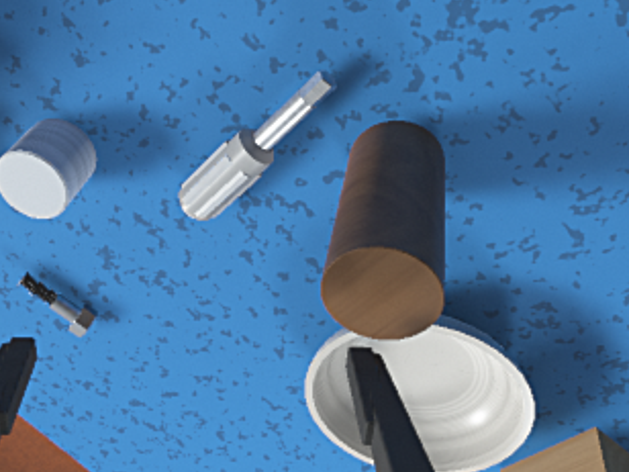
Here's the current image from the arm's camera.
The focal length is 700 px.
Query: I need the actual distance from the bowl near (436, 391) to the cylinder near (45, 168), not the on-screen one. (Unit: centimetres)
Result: Roughly 18.2 centimetres.
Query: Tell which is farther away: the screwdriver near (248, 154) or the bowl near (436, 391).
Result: The bowl.
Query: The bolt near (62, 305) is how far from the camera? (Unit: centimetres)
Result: Roughly 30.5 centimetres.
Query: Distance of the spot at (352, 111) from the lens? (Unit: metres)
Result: Roughly 0.239 metres.
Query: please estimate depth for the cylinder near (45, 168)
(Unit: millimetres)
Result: Roughly 238 millimetres.
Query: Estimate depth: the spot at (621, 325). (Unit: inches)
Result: Roughly 10.8 inches.
